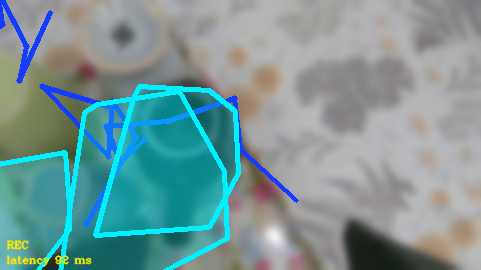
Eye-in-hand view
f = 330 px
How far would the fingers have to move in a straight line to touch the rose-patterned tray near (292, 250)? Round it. roughly 17 cm
